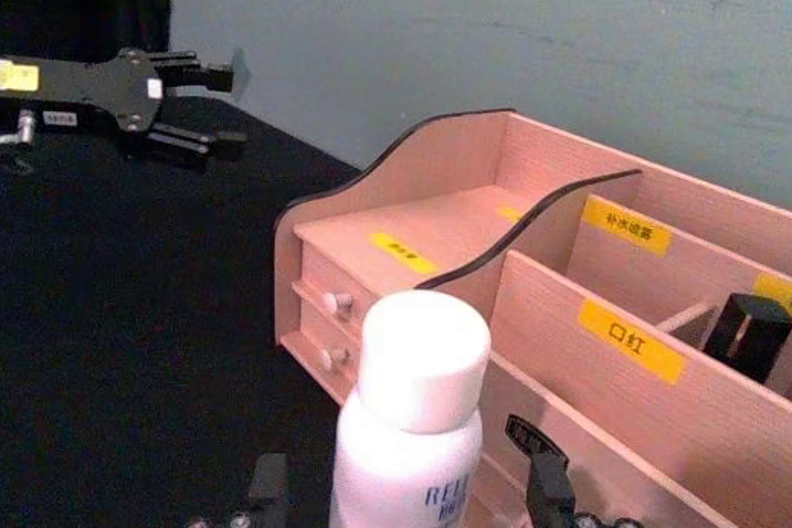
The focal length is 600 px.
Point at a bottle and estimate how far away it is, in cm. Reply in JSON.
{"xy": [409, 428], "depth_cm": 16.0}
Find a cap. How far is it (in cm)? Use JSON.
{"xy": [423, 336], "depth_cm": 15.8}
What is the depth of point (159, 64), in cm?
41.1
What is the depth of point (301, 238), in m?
0.34
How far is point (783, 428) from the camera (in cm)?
21.3
